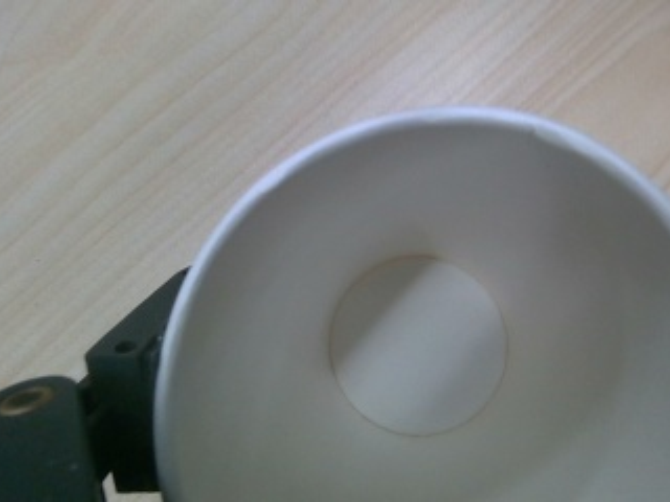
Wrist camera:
How far back from the lens is point 231,80? In inches, please.
approx. 6.5 inches
How far back from the lens is point 164,21? In inches, please.
approx. 6.7 inches
How far back from the lens is point 82,30? In inches, please.
approx. 6.9 inches
How far back from the lens is point 193,130? In inches, please.
approx. 6.5 inches
How far back from the lens is point 442,47? In inches, please.
approx. 6.2 inches
How far back from the lens is point 199,101? In inches, please.
approx. 6.5 inches
Roughly how far is point 214,128 from point 82,30 in the actual scene? In inches, please.
approx. 2.5 inches
